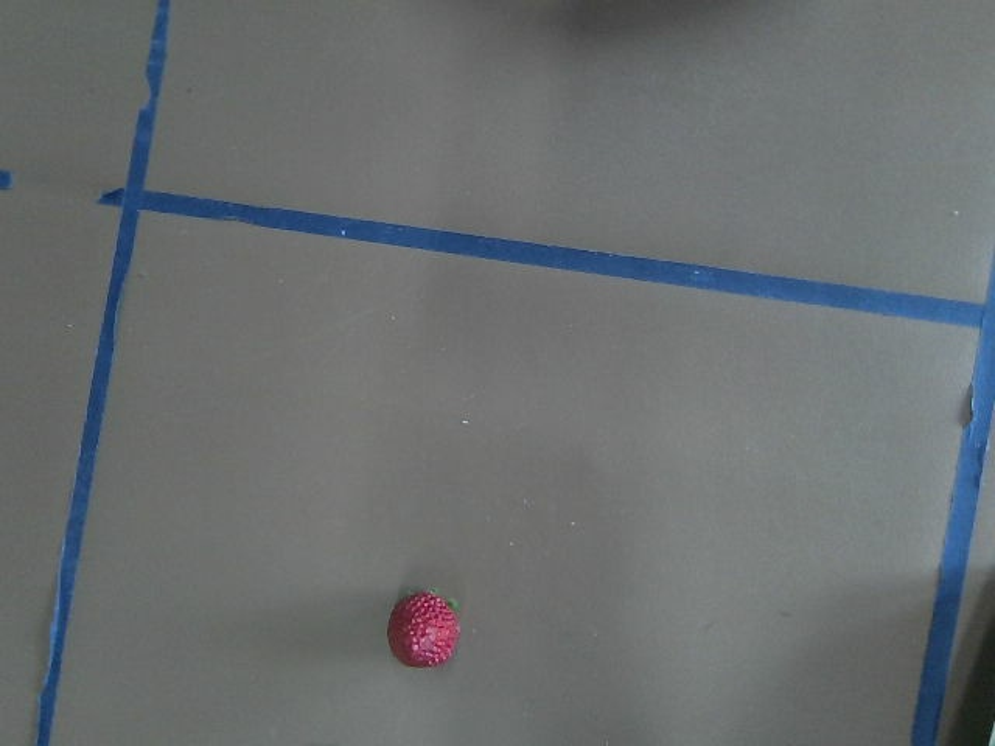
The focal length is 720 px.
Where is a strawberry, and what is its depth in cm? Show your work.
Position in the image: (423, 628)
Edge pixels: (423, 591), (423, 667)
Size in pixels = 667 - 591 = 76 px
Actual size ≈ 3.1 cm
Distance = focal length * actual size / size in pixels = 720 * 3.1 / 76 = 29.4 cm
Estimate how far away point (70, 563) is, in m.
0.361
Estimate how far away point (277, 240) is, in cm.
34.8
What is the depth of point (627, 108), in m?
0.323
